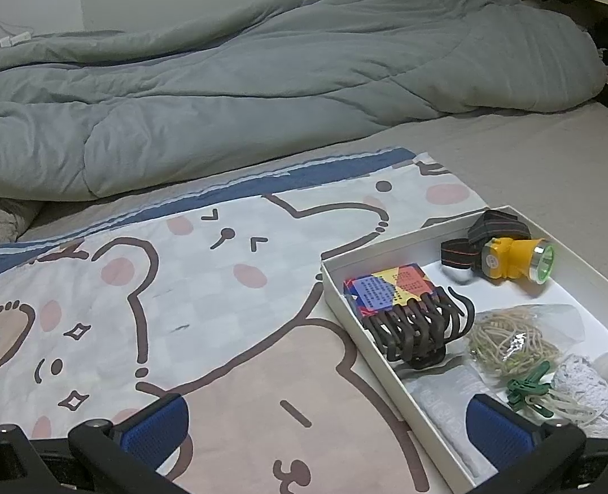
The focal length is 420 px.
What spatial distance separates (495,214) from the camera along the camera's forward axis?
0.491 metres

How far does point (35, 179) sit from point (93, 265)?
244 mm

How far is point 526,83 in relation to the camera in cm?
91.2

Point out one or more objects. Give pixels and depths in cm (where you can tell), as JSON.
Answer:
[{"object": "yellow headlamp", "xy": [515, 257], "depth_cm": 43.5}, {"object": "grey duvet", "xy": [226, 84], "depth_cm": 75.1}, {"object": "cartoon-bear blanket", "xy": [101, 317], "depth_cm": 45.4}, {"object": "green clip", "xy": [529, 387], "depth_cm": 32.1}, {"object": "white lace roll", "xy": [587, 387]}, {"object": "colourful card pack", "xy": [387, 285], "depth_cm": 44.7}]

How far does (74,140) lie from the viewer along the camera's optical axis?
0.647m

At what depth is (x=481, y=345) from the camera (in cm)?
36.3

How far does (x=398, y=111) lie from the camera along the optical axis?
84.8cm

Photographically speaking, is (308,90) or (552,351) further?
(308,90)

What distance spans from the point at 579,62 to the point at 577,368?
1071mm

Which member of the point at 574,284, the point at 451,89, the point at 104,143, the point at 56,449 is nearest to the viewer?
the point at 56,449

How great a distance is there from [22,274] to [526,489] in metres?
0.626

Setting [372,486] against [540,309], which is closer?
[372,486]

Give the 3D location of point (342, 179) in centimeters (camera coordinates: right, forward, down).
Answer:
(5.9, 66.1, -10.7)

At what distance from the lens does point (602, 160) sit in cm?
75.9

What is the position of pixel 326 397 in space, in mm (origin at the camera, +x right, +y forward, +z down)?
(19, 357, 132)

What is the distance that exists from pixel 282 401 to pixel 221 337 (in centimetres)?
10.4

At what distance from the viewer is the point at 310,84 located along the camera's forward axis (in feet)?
2.556

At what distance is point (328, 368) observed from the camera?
385 millimetres
